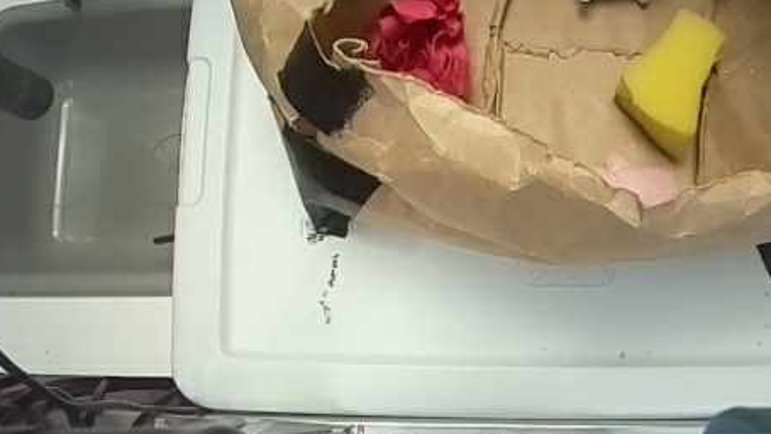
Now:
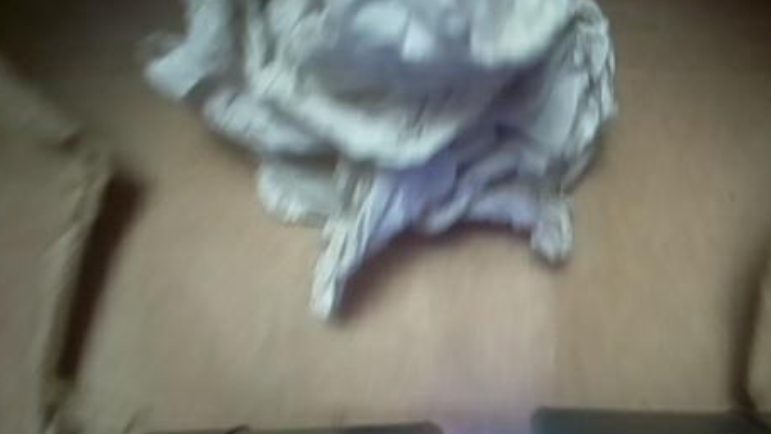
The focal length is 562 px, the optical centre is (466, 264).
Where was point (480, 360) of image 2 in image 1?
[621, 33]
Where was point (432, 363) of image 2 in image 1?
[607, 33]
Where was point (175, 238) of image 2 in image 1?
out of view
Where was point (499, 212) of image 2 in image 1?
out of view
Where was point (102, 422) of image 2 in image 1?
[510, 45]
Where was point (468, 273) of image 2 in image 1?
[618, 8]
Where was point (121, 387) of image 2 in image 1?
[515, 35]
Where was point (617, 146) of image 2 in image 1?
out of view
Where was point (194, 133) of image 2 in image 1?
out of view
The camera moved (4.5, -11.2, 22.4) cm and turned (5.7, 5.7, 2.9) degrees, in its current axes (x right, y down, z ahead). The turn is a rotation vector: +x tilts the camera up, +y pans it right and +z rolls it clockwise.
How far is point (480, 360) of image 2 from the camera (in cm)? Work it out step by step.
Match in image 1: (621, 33)
Lens distortion: small
With the camera's turn undone = (621, 33) rotated by (-5.7, -5.7, -2.9) degrees = (548, 94)
Disparity in y = 94 − 360 = -266 px
Pixels from centre = 94 − 264 = -170 px
Depth = (focal length × move down − pixels from centre × move ahead) / disparity = (562 × (-11.2) − (-170) × 22.4) / (-266) = (-6294.4 − (-3808)) / (-266) = -2486.4 / (-266) = 9.3 cm
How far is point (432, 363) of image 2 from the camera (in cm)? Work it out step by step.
Match in image 1: (607, 33)
Lens distortion: small
With the camera's turn undone = (607, 33) rotated by (-5.7, -5.7, -2.9) degrees = (535, 95)
Disparity in y = 95 − 363 = -268 px
Pixels from centre = 95 − 264 = -169 px
Depth = (focal length × move down − pixels from centre × move ahead) / disparity = (562 × (-11.2) − (-169) × 22.4) / (-268) = (-6294.4 − (-3785.6)) / (-268) = -2508.8 / (-268) = 9.4 cm
